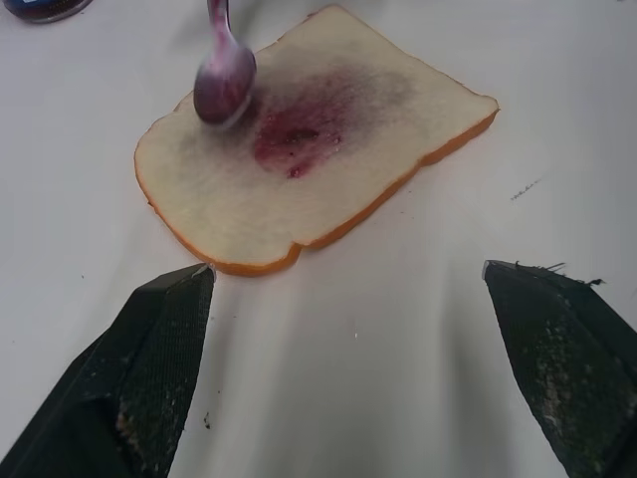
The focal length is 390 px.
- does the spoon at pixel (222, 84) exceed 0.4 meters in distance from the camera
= No
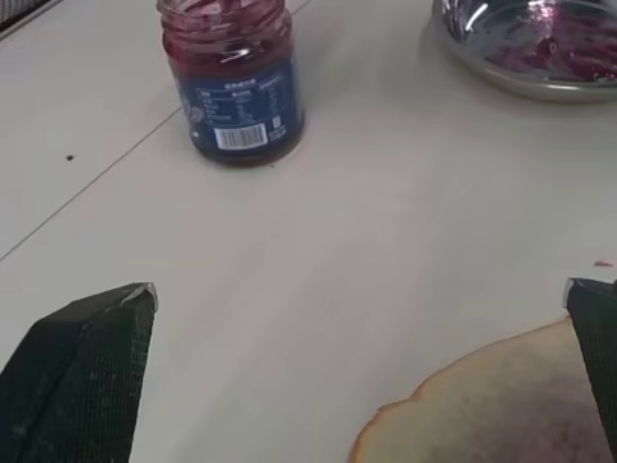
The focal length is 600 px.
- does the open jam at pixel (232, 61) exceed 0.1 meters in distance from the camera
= Yes
